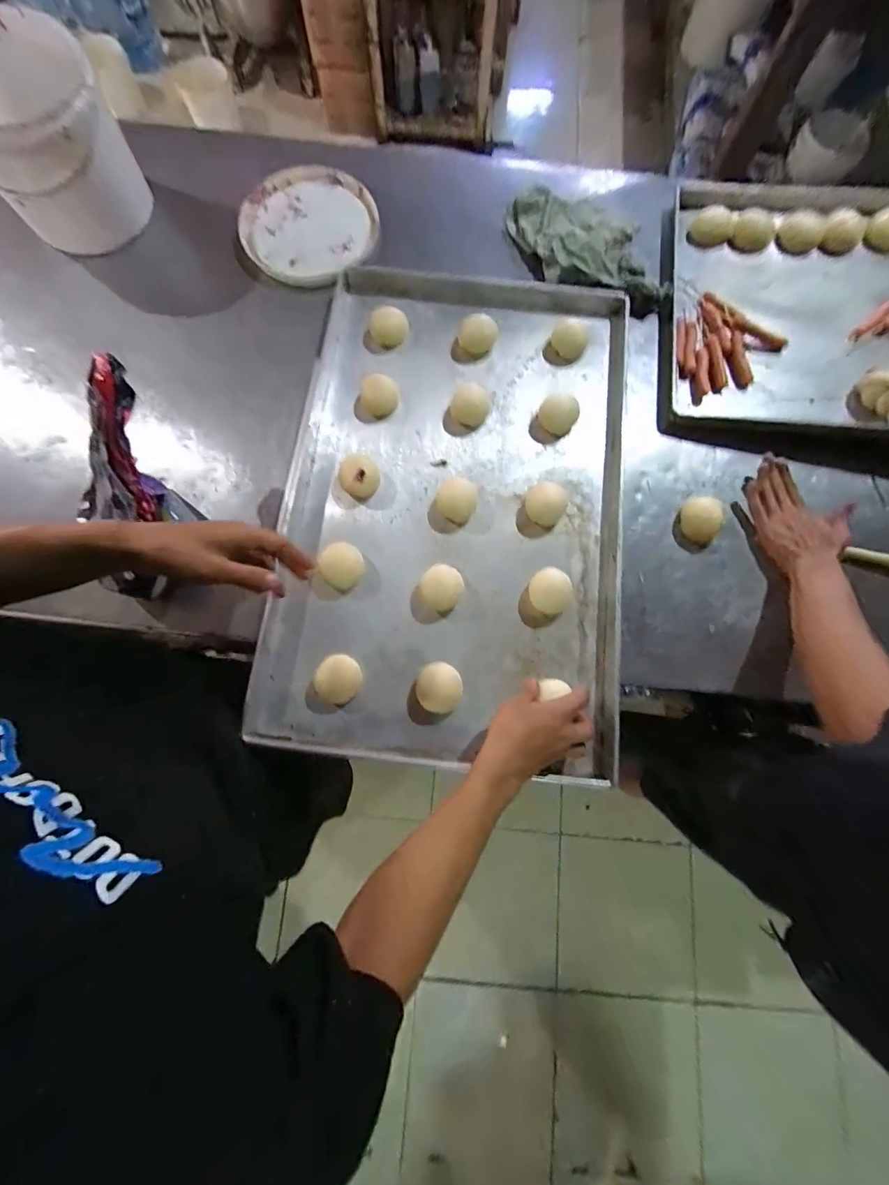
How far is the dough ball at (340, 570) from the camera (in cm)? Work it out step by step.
Edges: (341, 541), (341, 593)
Actual size ≈ 6.8 cm
Size in pixels = 593 - 541 = 52 px
Focal length ≈ 420 px
Distance from the camera = focal length · actual size / size in pixels = 420 · 6.8 / 52 = 54.9 cm
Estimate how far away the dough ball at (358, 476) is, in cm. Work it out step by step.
Edges: (358, 454), (359, 503)
Actual size ≈ 6.7 cm
Size in pixels = √((359 - 358)² + (503 - 454)²) = 49 px
Distance from the camera = focal length · actual size / size in pixels = 420 · 6.7 / 49 = 57.4 cm
